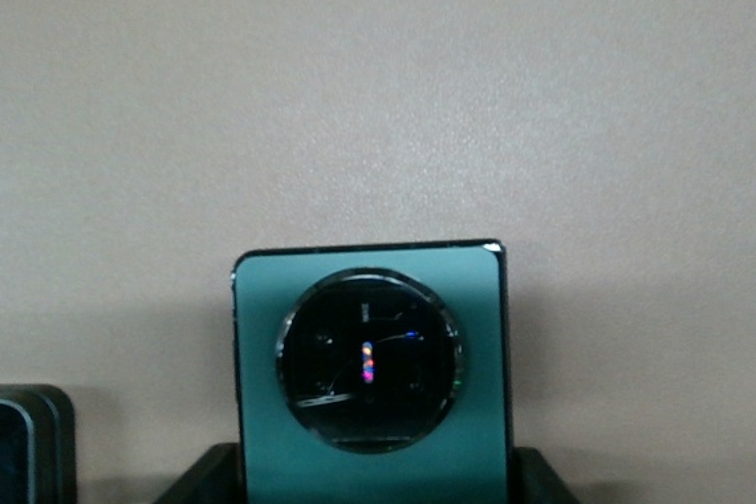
Question: If the image were rotated by two quarter turns, would the small black phone located at 20,462 sit on the left or right?
Answer: right

Question: If the camera image were flipped horizontally, on which side of the small black phone located at 20,462 would the long dark-green phone located at 374,496 appear, right or left?
Answer: left

